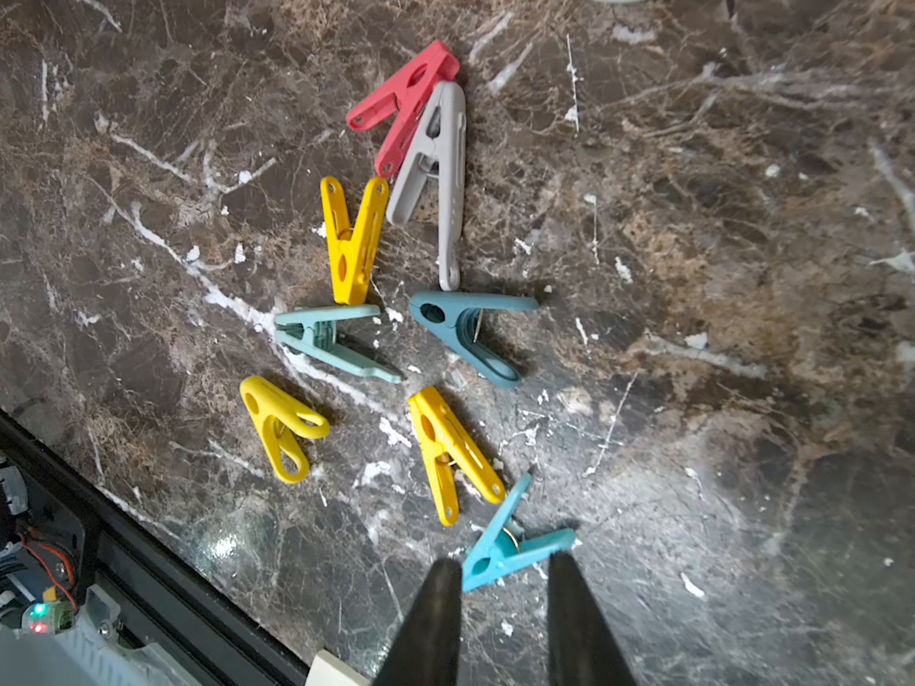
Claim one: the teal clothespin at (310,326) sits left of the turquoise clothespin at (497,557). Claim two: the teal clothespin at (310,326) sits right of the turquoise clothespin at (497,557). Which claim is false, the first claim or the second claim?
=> the second claim
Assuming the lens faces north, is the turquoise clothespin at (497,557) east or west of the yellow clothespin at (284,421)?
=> east
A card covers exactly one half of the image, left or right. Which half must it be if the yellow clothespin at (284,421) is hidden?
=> left
